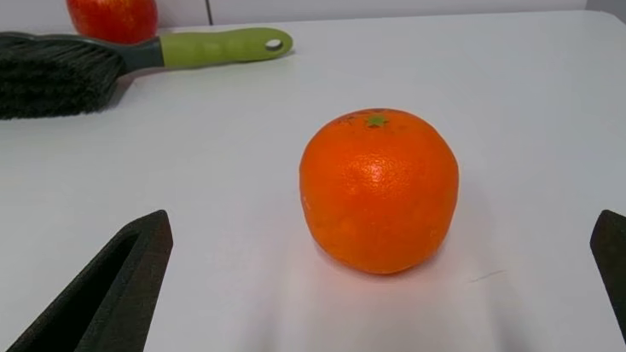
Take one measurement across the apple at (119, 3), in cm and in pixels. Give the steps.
Physical size ~ 7.7 cm
Opposite edges: (66, 1), (156, 6)
Apparent size = sqrt((156 - 66)**2 + (6 - 1)**2) = 90 px
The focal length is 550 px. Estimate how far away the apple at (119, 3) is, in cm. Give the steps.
Depth = focal length * physical size / apparent size = 550 * 7.7 / 90 = 47.1 cm
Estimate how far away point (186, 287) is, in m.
0.25
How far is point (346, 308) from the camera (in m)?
0.23
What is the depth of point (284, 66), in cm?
48.8
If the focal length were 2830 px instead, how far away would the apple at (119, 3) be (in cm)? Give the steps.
Depth = focal length * physical size / apparent size = 2830 * 7.7 / 90 = 242.1 cm
